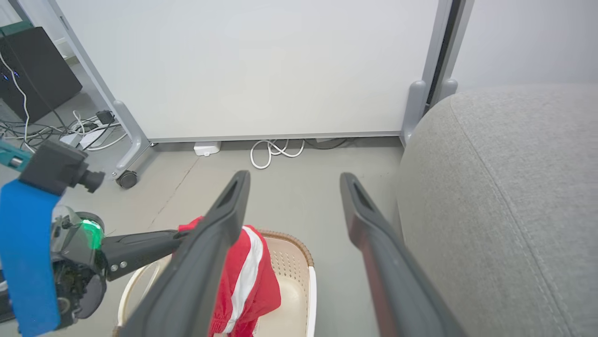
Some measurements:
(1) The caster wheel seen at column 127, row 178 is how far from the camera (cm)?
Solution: The camera is 77.7 cm from the caster wheel seen at column 127, row 178.
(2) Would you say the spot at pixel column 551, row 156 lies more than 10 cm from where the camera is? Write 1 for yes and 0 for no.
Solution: 1
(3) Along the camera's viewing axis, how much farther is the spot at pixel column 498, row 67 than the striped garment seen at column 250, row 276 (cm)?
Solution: Roughly 27.7 cm.
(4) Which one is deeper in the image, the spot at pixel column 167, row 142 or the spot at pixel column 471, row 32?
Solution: The spot at pixel column 167, row 142 is further.
